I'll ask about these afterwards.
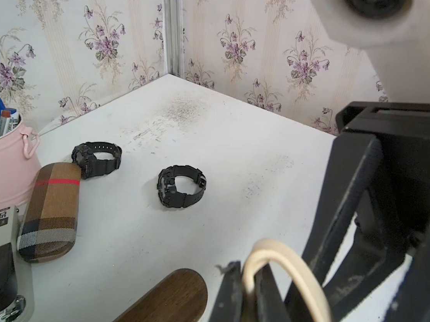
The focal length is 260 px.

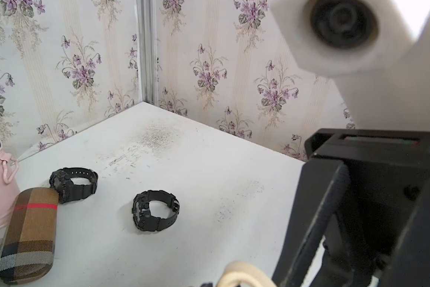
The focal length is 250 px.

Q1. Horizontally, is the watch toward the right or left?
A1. Left.

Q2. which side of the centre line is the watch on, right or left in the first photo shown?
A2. Left.

